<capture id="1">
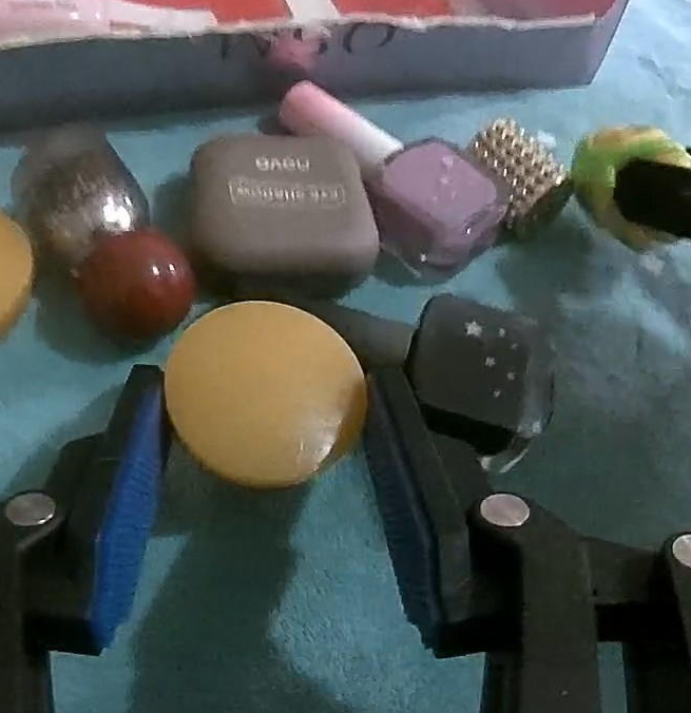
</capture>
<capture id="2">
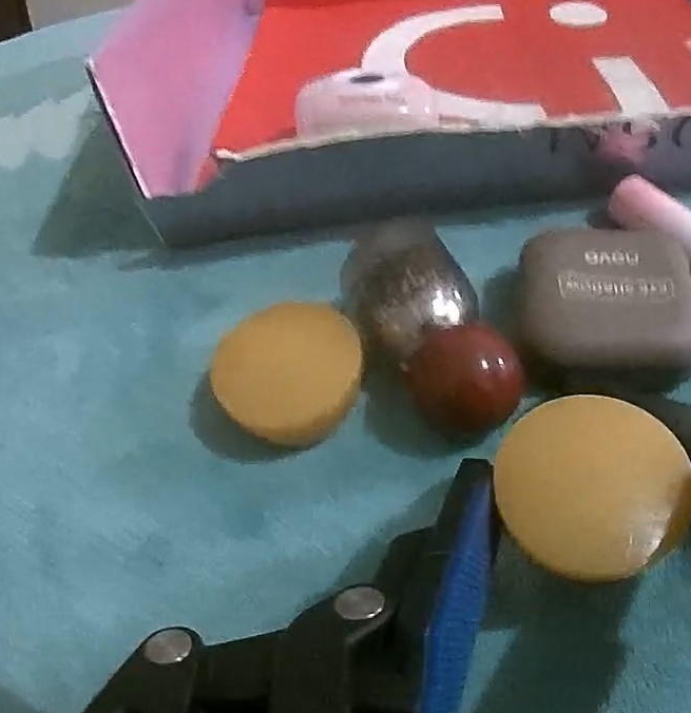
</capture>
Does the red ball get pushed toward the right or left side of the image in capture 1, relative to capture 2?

left

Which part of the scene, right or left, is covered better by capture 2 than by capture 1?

left

